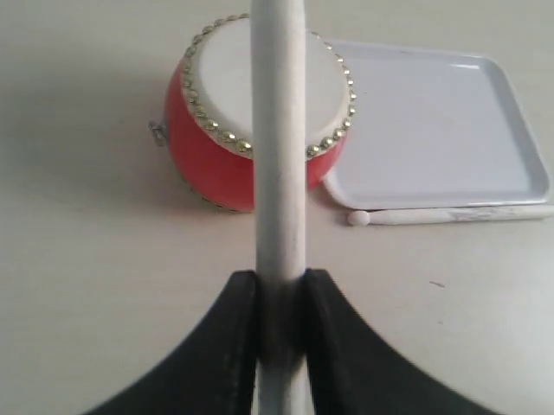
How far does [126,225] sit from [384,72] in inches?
12.34

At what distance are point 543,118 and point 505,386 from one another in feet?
1.038

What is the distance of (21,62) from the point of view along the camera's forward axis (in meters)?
0.362

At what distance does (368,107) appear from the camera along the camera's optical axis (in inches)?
17.32

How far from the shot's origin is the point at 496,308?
0.379 m

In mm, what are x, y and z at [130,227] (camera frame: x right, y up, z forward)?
(-111, -30, 326)

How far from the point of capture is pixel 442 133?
0.451m

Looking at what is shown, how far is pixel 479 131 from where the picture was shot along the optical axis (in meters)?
0.466

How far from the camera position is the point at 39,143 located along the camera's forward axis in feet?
1.102

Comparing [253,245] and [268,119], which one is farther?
[253,245]

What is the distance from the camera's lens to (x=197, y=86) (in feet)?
0.877

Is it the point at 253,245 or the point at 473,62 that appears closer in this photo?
the point at 253,245

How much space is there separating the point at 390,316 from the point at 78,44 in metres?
0.359

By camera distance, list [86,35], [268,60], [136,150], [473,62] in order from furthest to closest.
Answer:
[473,62]
[86,35]
[136,150]
[268,60]

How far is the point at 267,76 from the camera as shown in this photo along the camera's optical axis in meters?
0.102

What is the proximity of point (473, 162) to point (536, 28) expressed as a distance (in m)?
0.279

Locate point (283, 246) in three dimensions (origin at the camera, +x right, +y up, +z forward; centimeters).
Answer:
(0.2, -1.5, 10.8)
